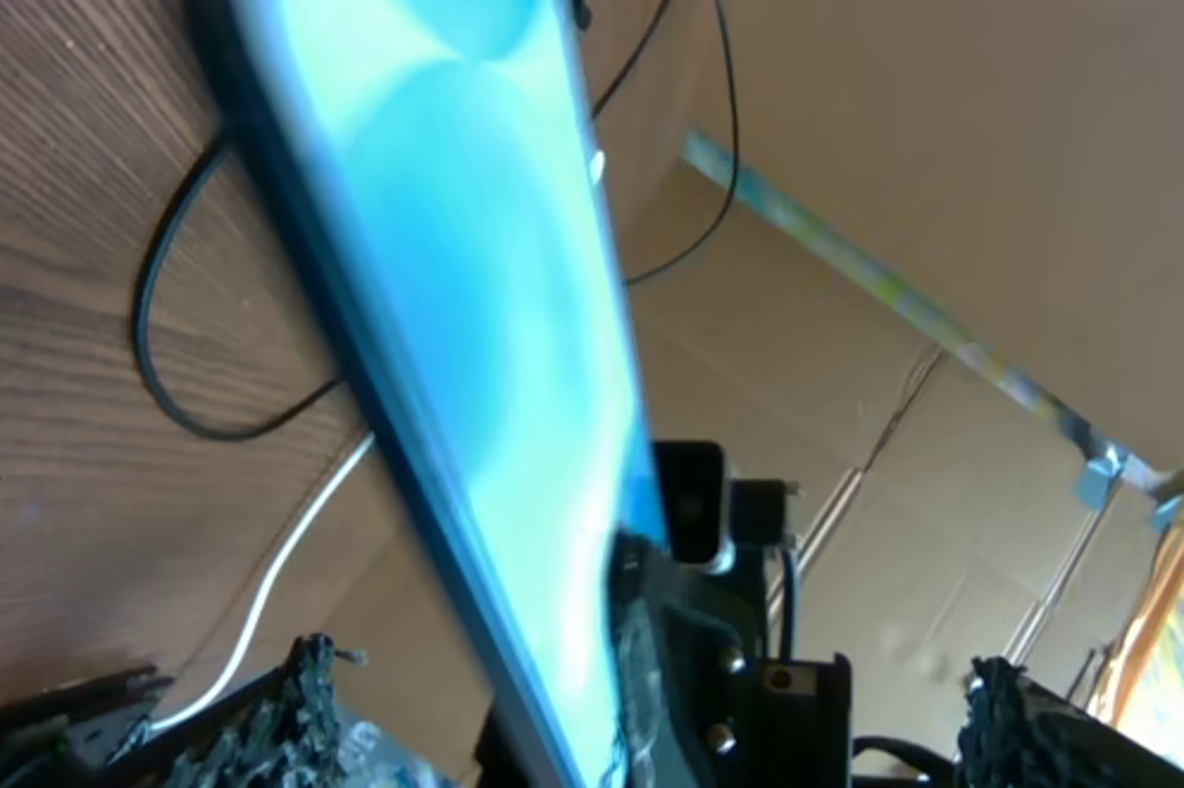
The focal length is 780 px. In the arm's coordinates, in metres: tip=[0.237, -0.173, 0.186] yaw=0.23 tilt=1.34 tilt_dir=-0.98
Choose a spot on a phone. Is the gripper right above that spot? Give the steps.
Phone: pixel (403, 103)
Spot straight below the gripper: (481, 584)
Gap right in the image ≈ 0.040 m, ignoring height (the point only appears left of the landing spot because of the viewpoint)
Gap up in the image ≈ 0.018 m
Image right, in the arm's axes = (cos(yaw), sin(yaw)) = (cos(0.23), sin(0.23)) = (0.974, 0.228)
Image up, in the arm's axes = (-sin(yaw), cos(yaw)) = (-0.228, 0.974)
Move = gap right × image right + gap up × image up = 0.040 × (0.974, 0.228) + 0.018 × (-0.228, 0.974) = (0.035, 0.027) m
Goal = tip + move = (0.237, -0.173) + (0.035, 0.027) = (0.272, -0.146) m
Length of the move = √(0.035² + 0.027²) = 0.044 m
Lined up (within 0.02 m)? 0.044 ≥ 0.02, so no
